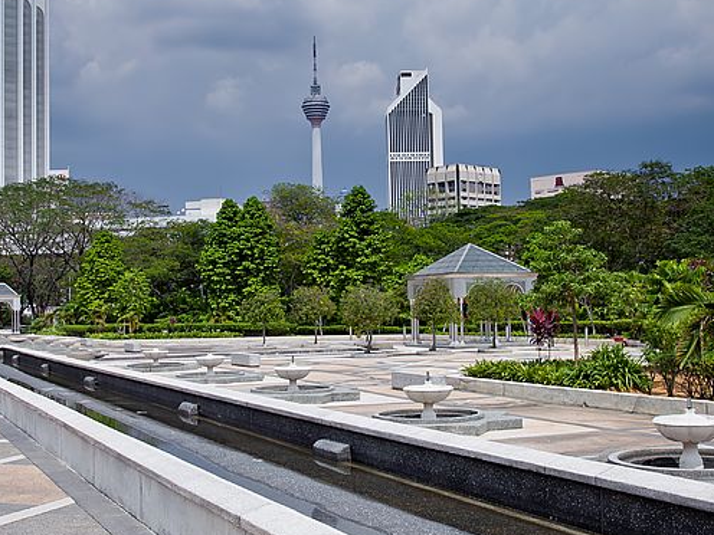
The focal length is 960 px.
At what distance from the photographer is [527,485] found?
7.85m

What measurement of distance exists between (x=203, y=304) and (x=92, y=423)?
155ft

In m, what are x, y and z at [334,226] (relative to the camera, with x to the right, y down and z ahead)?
(-1.31, -2.38, 56.12)

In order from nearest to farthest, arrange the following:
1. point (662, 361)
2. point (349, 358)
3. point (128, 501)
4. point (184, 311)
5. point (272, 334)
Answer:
point (128, 501) → point (662, 361) → point (349, 358) → point (272, 334) → point (184, 311)

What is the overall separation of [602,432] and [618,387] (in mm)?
3615

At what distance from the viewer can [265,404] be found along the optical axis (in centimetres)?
1286

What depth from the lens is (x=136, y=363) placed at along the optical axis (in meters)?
25.3

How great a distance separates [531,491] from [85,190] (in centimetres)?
5880

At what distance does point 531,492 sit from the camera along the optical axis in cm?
780

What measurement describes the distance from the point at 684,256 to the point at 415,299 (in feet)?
64.9

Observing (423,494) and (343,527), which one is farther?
(423,494)

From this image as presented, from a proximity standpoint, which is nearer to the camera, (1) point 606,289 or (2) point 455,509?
(2) point 455,509

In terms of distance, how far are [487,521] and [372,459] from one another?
2706 mm

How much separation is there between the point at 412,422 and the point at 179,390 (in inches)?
250

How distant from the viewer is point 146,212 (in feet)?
212

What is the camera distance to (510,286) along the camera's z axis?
32.5 metres

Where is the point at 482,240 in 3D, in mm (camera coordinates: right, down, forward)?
(8040, -1684, 61560)

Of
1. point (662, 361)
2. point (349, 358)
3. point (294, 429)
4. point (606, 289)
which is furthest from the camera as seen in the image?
point (349, 358)

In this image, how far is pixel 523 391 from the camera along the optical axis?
15.9 meters

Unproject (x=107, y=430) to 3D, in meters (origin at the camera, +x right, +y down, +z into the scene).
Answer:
(-2.23, 1.46, 8.51)

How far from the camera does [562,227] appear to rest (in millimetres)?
23482

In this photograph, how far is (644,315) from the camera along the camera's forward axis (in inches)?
722

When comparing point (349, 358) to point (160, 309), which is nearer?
point (349, 358)
